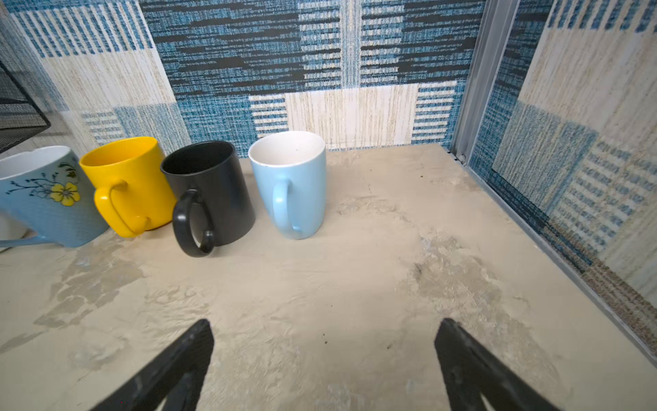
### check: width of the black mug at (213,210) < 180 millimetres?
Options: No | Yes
Yes

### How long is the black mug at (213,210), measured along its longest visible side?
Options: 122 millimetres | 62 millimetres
122 millimetres

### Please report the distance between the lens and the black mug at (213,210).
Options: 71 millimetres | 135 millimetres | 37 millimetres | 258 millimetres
258 millimetres

